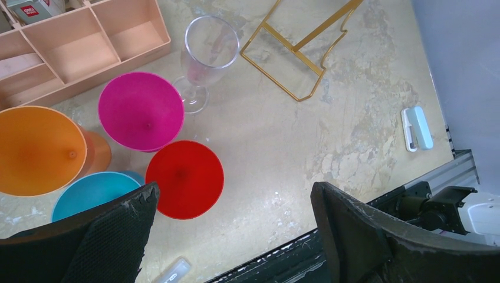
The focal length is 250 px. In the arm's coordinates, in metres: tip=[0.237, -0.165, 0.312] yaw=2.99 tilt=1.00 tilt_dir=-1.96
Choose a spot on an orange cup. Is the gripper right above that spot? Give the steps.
Orange cup: pixel (52, 152)
Spot straight below the gripper: (200, 181)
Offset right in the image ≈ -0.169 m
Offset up in the image ≈ 0.033 m
Image right, in the arm's axes = (cos(yaw), sin(yaw)) = (cos(2.99), sin(2.99)) = (-0.989, 0.151)
Image up, in the arm's axes = (-sin(yaw), cos(yaw)) = (-0.151, -0.989)
Move = offset right * image right + offset up * image up = -0.169 * (-0.989, 0.151) + 0.033 * (-0.151, -0.989) = (0.162, -0.058) m
Target = tip + move = (0.237, -0.165) + (0.162, -0.058) = (0.399, -0.223) m
Length of the move = sqrt(0.162^2 + (-0.058)^2) = 0.172 m
Lined up (within 0.02 m)? 0.172 >= 0.02, so no
